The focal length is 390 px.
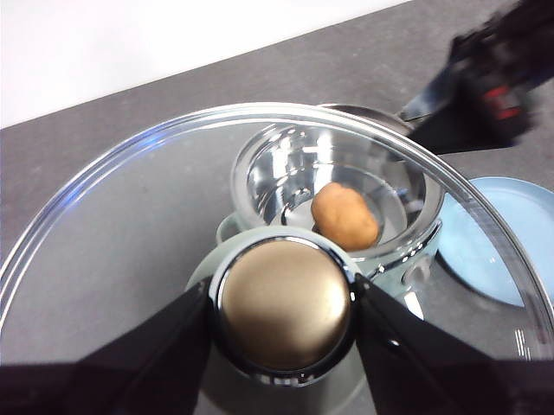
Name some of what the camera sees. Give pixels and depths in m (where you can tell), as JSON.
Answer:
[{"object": "plate", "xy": [525, 226], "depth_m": 0.530}, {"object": "potato", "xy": [344, 216], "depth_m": 0.443}, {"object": "glass lid", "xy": [130, 233]}]

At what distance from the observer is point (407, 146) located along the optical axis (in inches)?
7.77

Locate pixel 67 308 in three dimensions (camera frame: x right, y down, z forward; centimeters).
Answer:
(-27.7, 12.9, 50.8)

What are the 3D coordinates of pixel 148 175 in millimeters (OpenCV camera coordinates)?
(-218, -53, 635)

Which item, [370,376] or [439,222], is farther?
[439,222]

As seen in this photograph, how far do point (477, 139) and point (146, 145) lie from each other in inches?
9.93

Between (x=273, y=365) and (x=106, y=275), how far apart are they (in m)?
0.494

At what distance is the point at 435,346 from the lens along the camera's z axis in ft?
0.277

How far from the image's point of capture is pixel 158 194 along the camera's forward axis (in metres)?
0.607

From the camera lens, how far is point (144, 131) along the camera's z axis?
0.579 ft

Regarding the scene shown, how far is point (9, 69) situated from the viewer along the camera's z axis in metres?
0.680

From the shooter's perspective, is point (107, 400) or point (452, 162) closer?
point (107, 400)

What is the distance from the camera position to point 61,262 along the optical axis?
54.9 centimetres

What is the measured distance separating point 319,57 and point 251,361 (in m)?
0.808

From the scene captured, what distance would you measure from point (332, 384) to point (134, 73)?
2.638 feet

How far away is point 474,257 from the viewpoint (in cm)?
50.7

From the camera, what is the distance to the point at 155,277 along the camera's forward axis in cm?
52.4
